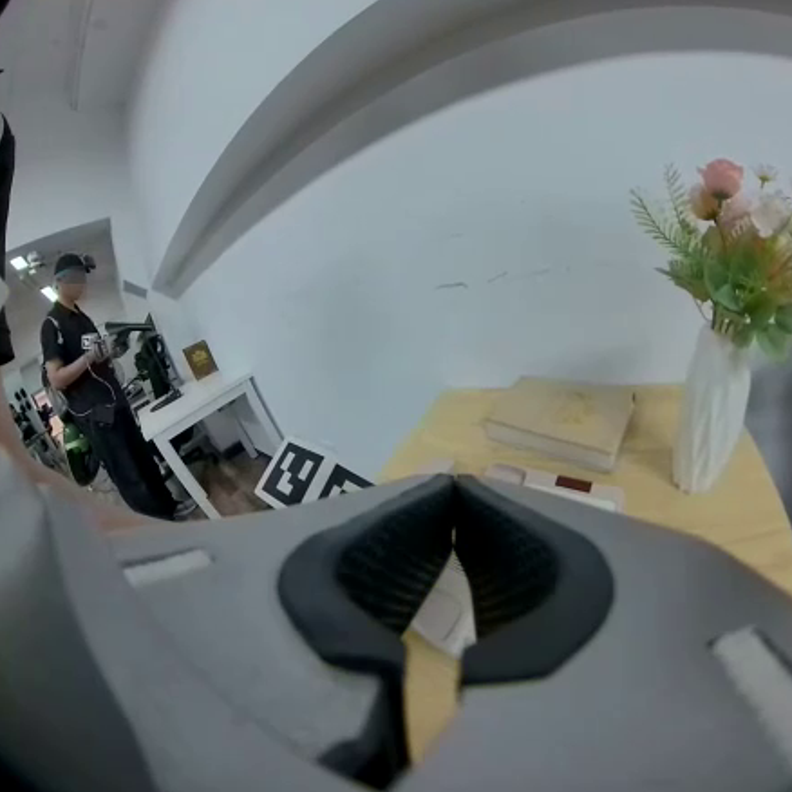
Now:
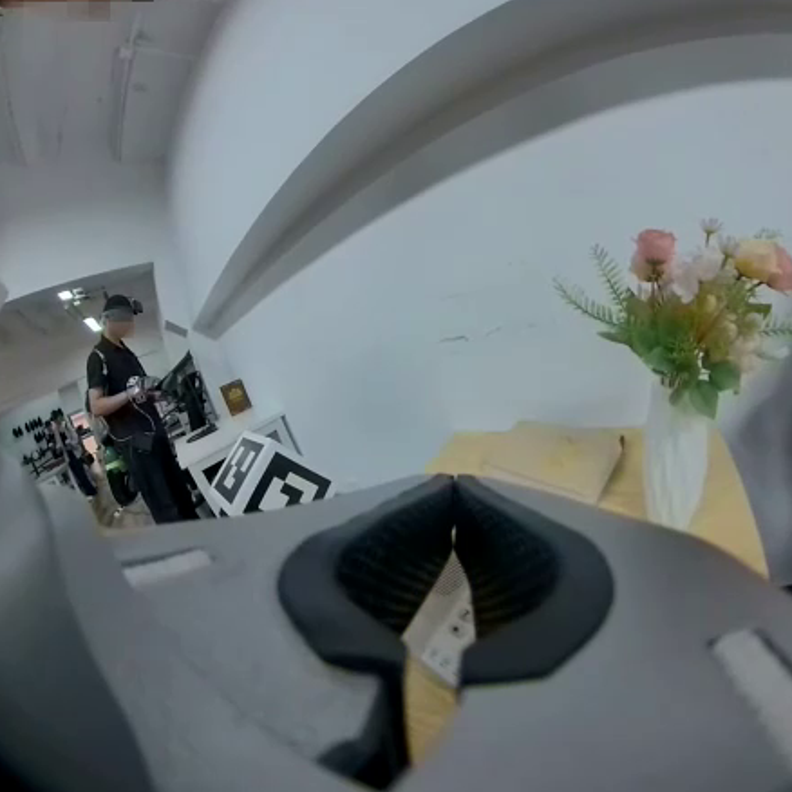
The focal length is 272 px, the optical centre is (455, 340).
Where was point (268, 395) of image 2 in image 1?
[235, 356]
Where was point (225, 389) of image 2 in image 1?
[188, 352]
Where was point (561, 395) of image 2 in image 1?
[567, 349]
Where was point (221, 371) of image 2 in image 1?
[184, 333]
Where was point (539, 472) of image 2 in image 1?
[554, 430]
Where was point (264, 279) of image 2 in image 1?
[229, 226]
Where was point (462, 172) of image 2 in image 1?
[471, 99]
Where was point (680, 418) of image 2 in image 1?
[730, 365]
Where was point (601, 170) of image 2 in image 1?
[629, 112]
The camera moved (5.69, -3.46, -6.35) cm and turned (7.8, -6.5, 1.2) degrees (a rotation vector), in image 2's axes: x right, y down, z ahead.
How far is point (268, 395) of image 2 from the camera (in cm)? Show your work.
Match in image 1: (235, 356)
Lens distortion: too large to triangulate
Depth by eye ~ 142.4 cm
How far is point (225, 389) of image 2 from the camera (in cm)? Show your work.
Match in image 1: (188, 352)
Lens distortion: too large to triangulate
Depth by eye ~ 161.0 cm
